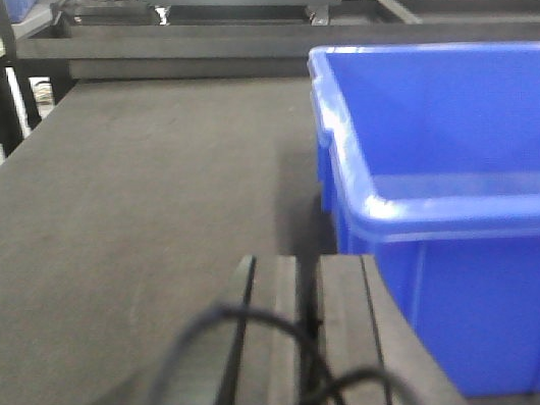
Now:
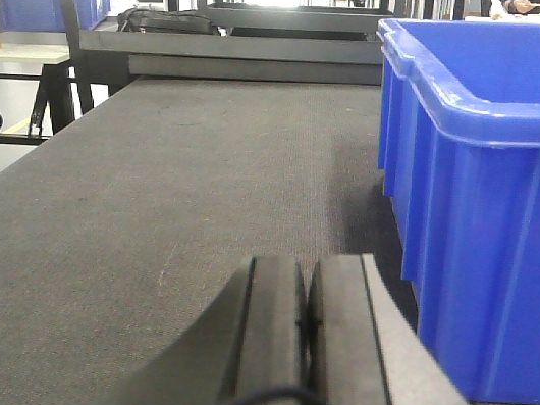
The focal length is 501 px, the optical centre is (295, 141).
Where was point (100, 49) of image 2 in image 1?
[38, 57]
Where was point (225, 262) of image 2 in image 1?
[187, 294]
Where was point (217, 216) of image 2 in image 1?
[176, 245]
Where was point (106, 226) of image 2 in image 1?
[75, 266]
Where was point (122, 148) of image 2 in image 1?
[77, 172]
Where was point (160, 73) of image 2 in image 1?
[104, 77]
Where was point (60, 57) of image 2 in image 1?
out of view
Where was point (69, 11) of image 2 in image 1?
[1, 11]
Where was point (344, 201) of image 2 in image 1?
[289, 217]
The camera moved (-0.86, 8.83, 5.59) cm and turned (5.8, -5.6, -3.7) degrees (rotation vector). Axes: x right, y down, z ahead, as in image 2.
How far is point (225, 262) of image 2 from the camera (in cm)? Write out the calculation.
Match in image 1: (187, 294)
Lens distortion: small
Corrected for the turn = (187, 294) rotated by (-5.8, 5.6, 3.7) degrees = (223, 342)
Disparity in y = 342 − 262 = 80 px
Pixels from centre = 342 − 141 = 201 px
Depth = (focal length × move down − pixels from centre × move ahead) / disparity = (501 × 8.83 − 201 × 5.59) / 80 = (4423.83 − 1123.59) / 80 = 3300.24 / 80 = 41.3 cm
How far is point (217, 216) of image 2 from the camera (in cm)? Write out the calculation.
Match in image 1: (176, 245)
Lens distortion: small
Corrected for the turn = (176, 245) rotated by (-5.8, 5.6, 3.7) degrees = (216, 290)
Disparity in y = 290 − 216 = 74 px
Pixels from centre = 290 − 141 = 149 px
Depth = (focal length × move down − pixels from centre × move ahead) / disparity = (501 × 8.83 − 149 × 5.59) / 74 = (4423.83 − 832.91) / 74 = 3590.92 / 74 = 48.5 cm
